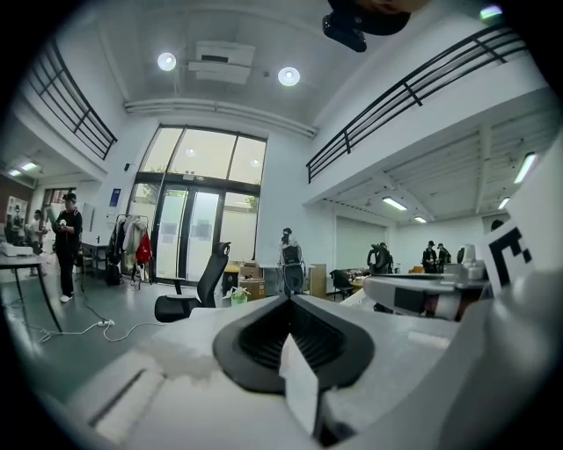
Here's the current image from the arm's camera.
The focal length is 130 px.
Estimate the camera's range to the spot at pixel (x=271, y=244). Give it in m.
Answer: Roughly 3.170 m.
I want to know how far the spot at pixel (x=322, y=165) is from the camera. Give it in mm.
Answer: The spot at pixel (x=322, y=165) sits about 3180 mm away.
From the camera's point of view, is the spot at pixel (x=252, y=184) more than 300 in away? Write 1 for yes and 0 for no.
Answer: 0
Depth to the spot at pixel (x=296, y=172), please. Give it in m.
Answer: It's roughly 3.623 m from the lens.
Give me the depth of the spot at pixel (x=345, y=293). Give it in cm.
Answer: It's about 327.2 cm away.
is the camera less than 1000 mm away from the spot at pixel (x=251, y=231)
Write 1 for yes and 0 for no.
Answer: 0
